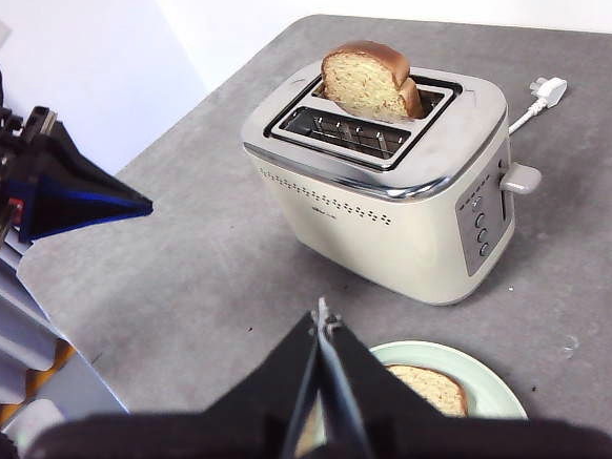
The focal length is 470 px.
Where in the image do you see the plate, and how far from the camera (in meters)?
(495,390), 0.409 meters

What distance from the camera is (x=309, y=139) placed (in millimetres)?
437

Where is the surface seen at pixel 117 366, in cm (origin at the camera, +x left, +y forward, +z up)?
(22.8, 58.4, -16.6)

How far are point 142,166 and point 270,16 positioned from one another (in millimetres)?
493

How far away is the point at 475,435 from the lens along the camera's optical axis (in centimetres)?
5.5

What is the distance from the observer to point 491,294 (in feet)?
1.557

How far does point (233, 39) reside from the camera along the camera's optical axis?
1.253m

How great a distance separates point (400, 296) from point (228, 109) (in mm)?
544

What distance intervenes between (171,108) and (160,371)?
1092mm

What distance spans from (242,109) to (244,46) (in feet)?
1.491

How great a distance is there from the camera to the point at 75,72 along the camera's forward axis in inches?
49.39

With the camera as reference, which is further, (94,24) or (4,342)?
(4,342)

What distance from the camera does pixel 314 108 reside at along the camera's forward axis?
47.0cm

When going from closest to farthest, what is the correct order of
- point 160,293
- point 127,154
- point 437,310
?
point 437,310, point 160,293, point 127,154

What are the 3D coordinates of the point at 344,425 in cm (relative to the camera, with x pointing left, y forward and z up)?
(-0.7, 9.0, -3.7)

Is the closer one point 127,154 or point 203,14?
point 203,14

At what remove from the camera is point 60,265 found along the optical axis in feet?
2.467

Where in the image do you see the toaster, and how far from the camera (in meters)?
(398, 191), 0.360 meters

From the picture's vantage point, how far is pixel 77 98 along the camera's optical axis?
128.1cm
